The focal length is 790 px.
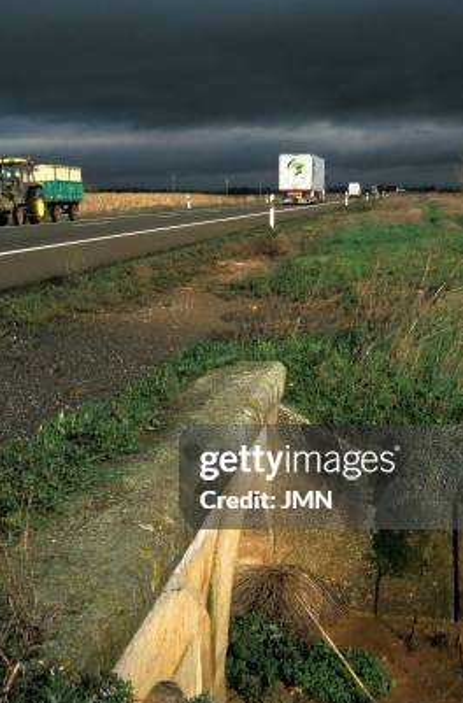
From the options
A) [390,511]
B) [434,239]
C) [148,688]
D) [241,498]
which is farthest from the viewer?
[434,239]

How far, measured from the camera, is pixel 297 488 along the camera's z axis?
5.95m

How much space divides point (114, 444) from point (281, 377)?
83.4 inches

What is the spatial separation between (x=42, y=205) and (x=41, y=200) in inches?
9.7

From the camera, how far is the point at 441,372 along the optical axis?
6.84 m

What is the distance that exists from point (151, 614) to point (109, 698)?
27.4 inches

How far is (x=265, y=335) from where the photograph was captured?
8320mm

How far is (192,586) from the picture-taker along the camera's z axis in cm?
370

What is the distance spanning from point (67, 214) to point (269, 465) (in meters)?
33.9

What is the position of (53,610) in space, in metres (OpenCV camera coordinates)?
(-0.58, 0.85, 2.69)

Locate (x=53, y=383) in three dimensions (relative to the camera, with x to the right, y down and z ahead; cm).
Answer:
(-138, 24, 625)

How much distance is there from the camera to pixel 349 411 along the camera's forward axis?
6257mm

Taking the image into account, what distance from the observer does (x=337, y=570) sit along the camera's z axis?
5.92 metres

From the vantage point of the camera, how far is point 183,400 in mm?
5497

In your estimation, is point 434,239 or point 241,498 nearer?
point 241,498

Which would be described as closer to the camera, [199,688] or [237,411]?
[199,688]

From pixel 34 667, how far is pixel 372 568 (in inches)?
159

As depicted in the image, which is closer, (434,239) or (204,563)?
(204,563)

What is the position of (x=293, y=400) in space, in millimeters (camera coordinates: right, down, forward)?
(504, 393, 6420)

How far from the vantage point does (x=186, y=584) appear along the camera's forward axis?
11.7 feet

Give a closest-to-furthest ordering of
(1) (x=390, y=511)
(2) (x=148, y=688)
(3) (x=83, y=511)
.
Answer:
1. (2) (x=148, y=688)
2. (3) (x=83, y=511)
3. (1) (x=390, y=511)

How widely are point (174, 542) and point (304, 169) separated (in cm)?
5571

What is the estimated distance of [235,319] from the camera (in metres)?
9.89
